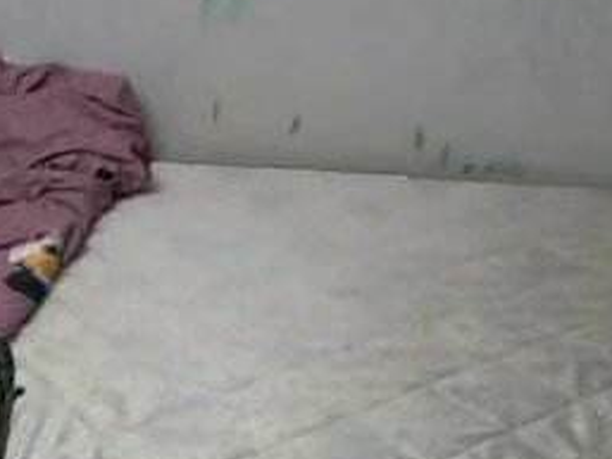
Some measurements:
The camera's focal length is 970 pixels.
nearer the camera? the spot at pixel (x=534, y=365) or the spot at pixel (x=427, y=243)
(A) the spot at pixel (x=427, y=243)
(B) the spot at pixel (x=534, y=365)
(B) the spot at pixel (x=534, y=365)
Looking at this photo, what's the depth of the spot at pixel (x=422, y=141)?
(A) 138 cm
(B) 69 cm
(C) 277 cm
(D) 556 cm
(A) 138 cm
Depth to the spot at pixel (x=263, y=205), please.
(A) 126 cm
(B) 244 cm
(A) 126 cm
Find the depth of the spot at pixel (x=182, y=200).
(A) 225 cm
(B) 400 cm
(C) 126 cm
(C) 126 cm
